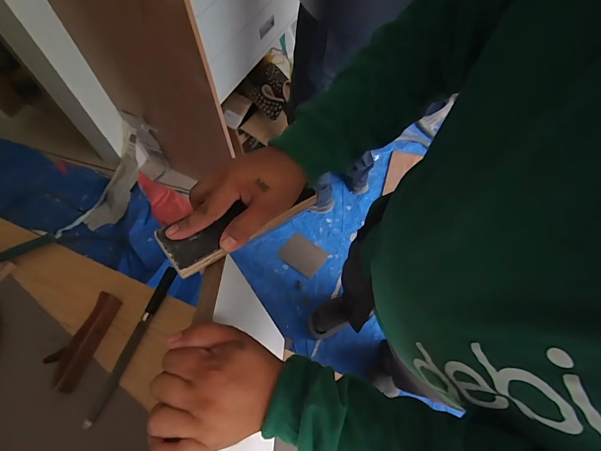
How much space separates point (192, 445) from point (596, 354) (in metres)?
0.28

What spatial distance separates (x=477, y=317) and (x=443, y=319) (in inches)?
1.48

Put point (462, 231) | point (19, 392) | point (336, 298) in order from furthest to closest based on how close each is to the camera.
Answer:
point (336, 298) → point (19, 392) → point (462, 231)

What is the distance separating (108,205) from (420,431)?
1.64 meters

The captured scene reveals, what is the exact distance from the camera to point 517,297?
222 mm

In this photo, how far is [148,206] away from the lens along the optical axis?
1554mm

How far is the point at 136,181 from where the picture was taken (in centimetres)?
161.3

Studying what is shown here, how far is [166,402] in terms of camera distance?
10.99 inches

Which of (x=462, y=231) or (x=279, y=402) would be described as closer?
(x=462, y=231)

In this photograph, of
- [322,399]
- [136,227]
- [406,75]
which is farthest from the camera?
[136,227]

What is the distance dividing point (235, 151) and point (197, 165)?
0.30m

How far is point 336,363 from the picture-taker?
47.94 inches

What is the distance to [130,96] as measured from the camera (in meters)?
1.34

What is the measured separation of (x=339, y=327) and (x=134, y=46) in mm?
1175

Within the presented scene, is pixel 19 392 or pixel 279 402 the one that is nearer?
pixel 279 402

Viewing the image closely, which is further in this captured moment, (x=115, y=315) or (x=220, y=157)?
(x=220, y=157)

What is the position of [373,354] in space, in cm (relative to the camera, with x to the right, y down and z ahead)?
(26.3, 46.5, 123.0)

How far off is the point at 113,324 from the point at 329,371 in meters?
0.59

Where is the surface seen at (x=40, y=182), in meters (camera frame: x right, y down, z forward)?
(-1.354, -0.222, 1.777)

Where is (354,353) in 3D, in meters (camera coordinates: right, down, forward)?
(0.194, 0.464, 1.237)

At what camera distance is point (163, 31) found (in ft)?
3.25

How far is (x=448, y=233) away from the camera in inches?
10.65

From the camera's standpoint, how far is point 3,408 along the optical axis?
67.6 centimetres
